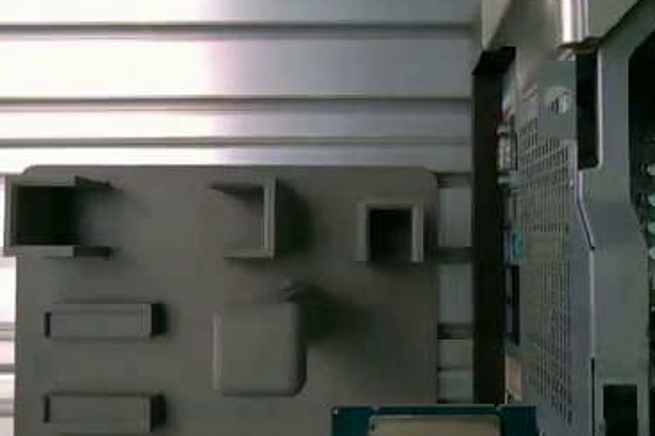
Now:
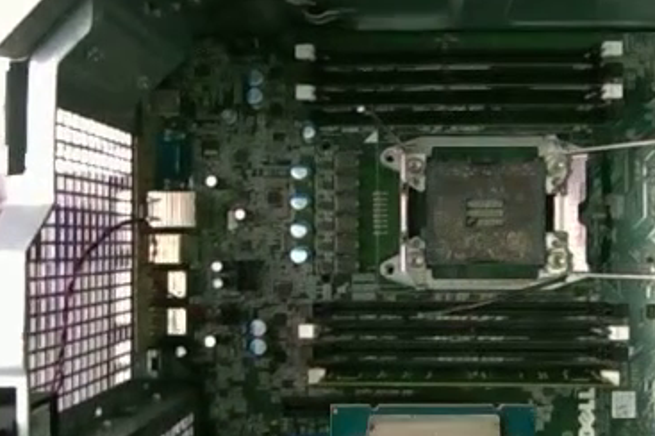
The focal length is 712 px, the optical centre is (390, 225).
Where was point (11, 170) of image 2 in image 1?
[581, 164]
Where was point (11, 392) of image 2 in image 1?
[631, 390]
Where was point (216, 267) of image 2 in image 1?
hidden
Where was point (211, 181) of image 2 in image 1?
hidden
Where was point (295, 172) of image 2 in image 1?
[651, 170]
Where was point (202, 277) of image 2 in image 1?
hidden
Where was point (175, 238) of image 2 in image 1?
hidden
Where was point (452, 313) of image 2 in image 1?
out of view
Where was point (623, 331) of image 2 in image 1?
out of view
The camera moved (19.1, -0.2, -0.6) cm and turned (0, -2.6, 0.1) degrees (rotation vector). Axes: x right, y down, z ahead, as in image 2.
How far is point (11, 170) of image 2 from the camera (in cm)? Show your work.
In image 1: (581, 164)
Lens distortion: small
Corrected for the turn = (581, 164) rotated by (0, 2.6, -0.1) degrees = (616, 163)
Disparity in x = 616 - 11 = 605 px
Pixels from centre = 616 - 390 = 226 px
Depth = (focal length * move right - pixels from centre * move ahead) / disparity = (712 * 19.1 - 226 * (-0.6)) / 605 = (13599.2 - (-135.6)) / 605 = 13734.8 / 605 = 22.7 cm
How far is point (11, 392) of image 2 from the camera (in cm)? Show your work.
In image 1: (631, 390)
Lens distortion: small
Corrected for the turn = (631, 390) rotated by (0, 2.6, -0.1) degrees = (668, 392)
Disparity in x = 668 - 11 = 657 px
Pixels from centre = 668 - 390 = 278 px
Depth = (focal length * move right - pixels from centre * move ahead) / disparity = (712 * 19.1 - 278 * (-0.6)) / 657 = (13599.2 - (-166.8)) / 657 = 13766 / 657 = 21.0 cm
